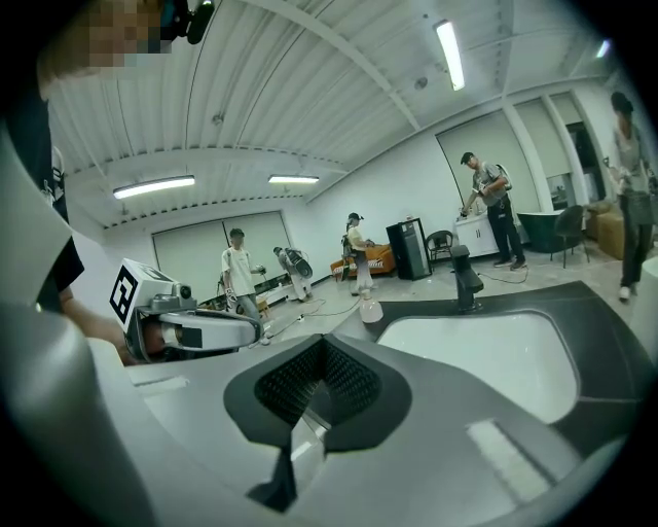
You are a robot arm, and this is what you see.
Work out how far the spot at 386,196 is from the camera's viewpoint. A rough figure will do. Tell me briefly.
Looking through the camera, the spot at 386,196 is about 3.3 m away.
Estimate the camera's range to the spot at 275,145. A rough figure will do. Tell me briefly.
Measured from the camera, the spot at 275,145 is 2.1 m away.
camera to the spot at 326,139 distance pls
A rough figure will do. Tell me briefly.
Seen from the camera, the spot at 326,139 lies at a depth of 2.4 m.
